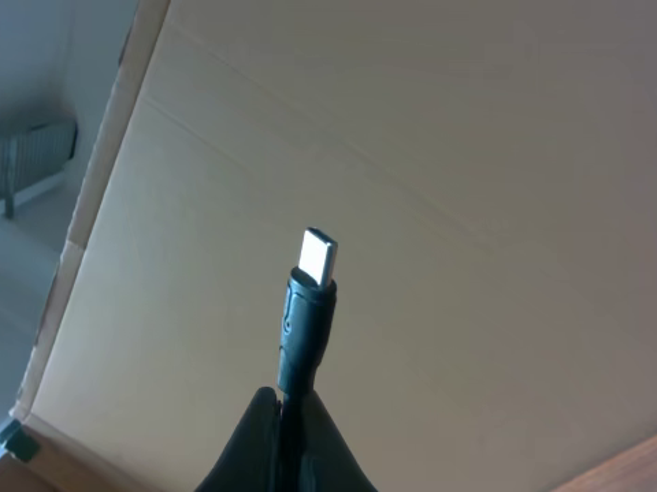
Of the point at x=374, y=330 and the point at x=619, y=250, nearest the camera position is the point at x=619, y=250.
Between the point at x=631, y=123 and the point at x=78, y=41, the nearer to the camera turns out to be the point at x=631, y=123.
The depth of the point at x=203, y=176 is 55.4 centimeters.
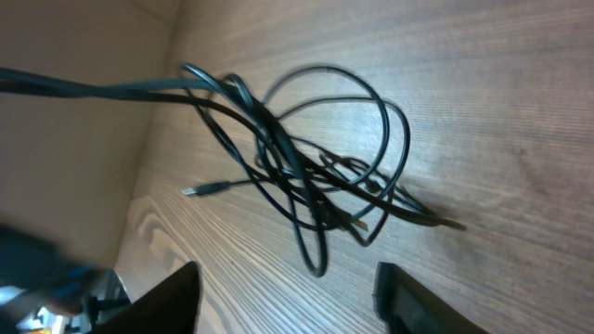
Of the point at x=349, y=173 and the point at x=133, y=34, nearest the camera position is the point at x=349, y=173.
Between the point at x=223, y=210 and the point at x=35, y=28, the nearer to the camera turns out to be the point at x=223, y=210.
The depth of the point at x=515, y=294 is 19.4 centimeters.
